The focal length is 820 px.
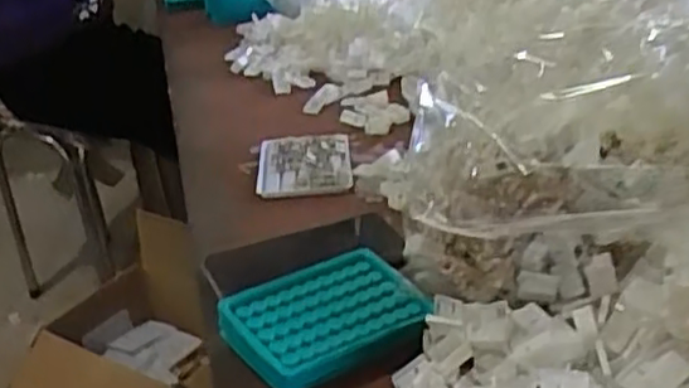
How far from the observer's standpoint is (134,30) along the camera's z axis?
6.575ft

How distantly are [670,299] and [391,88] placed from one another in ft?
1.92

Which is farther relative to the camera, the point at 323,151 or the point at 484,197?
the point at 323,151

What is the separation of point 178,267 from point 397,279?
1.23 metres

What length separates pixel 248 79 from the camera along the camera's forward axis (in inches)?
46.71

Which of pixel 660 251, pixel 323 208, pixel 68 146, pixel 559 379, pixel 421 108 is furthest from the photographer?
pixel 68 146

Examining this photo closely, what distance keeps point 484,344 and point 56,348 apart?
1.85 m

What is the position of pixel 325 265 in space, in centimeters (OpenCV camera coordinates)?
(-1.5, 5.5, 63.0)

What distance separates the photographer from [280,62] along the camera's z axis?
118.9cm

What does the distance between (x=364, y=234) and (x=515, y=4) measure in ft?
1.84

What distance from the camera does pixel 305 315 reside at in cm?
58.5

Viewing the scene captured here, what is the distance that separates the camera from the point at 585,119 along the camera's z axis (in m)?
0.72

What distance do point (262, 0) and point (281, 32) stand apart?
5.01 inches

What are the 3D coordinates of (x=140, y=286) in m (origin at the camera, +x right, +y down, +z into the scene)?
(-0.466, 0.211, 1.849)

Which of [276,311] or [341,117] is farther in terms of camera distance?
[341,117]

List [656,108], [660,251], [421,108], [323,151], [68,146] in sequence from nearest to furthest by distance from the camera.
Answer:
[660,251], [421,108], [656,108], [323,151], [68,146]

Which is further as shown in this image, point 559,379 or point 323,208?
point 323,208

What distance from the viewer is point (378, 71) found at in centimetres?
110.7

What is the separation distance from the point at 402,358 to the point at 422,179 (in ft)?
0.43

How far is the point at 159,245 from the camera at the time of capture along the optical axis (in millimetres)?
1803

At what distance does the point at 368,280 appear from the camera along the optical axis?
0.62 metres

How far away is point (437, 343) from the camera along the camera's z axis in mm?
545

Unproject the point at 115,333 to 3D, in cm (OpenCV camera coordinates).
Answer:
(-53.0, 32.1, 186.4)
